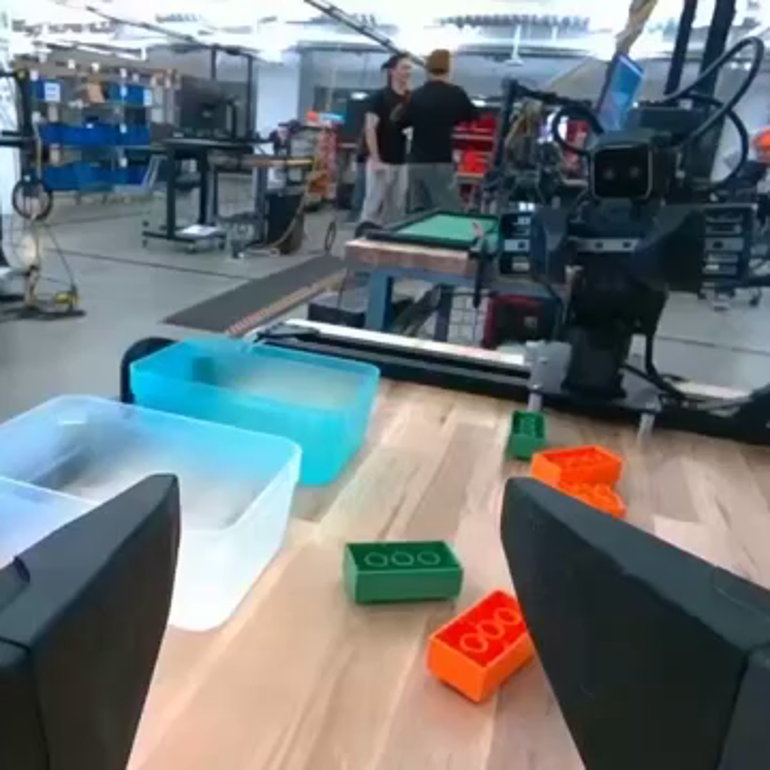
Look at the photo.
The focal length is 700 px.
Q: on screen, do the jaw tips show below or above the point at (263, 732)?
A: above
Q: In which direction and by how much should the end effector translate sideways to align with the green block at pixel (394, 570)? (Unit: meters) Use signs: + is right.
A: +0.05
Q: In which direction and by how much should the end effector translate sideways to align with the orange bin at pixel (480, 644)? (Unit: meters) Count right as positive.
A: +0.08
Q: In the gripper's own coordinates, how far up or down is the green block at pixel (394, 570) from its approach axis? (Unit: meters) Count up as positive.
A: -0.17
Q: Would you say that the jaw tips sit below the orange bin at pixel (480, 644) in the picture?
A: no
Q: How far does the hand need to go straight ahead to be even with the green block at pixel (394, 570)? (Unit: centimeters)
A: 24
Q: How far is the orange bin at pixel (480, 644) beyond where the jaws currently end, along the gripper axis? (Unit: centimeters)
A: 18
